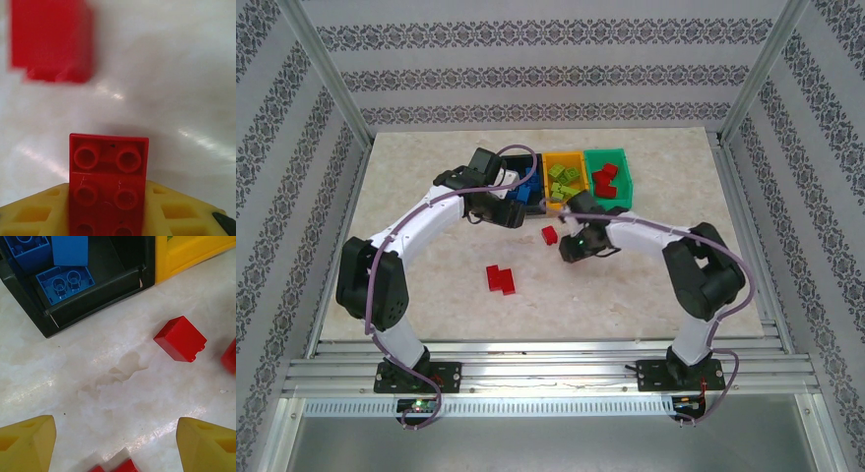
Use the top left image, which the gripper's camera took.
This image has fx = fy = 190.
**Question:** What lateral correction lines the TCP up with the red brick at (x=109, y=176)? Tell me briefly.
**Answer:** Roughly 2 millimetres to the right.

**Question:** tell me up or down in the wrist image to point at the red brick at (x=109, y=176)
Answer in a sentence.
**Answer:** Move the hand up.

